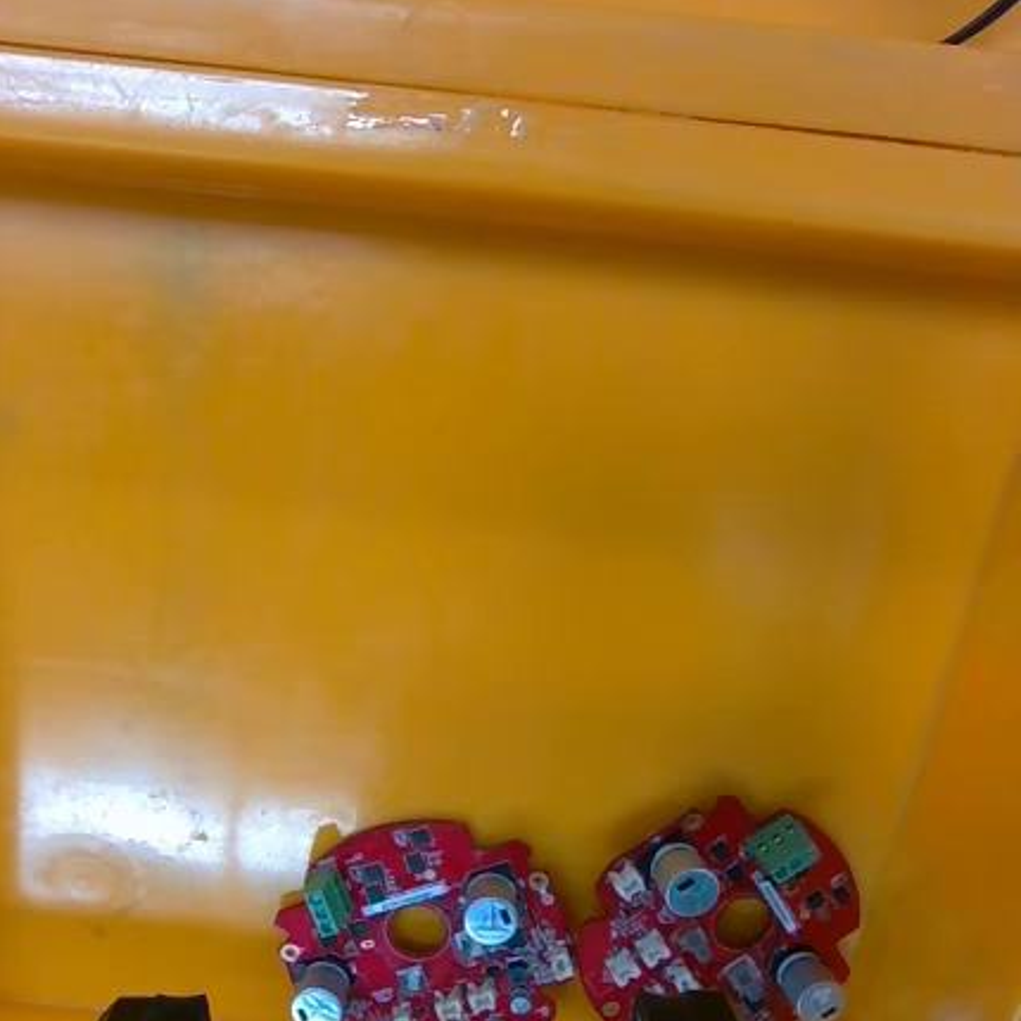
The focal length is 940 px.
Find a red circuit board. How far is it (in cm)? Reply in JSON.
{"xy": [825, 903], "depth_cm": 29.2}
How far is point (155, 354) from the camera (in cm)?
24.2
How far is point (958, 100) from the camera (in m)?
0.160
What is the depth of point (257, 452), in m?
0.250
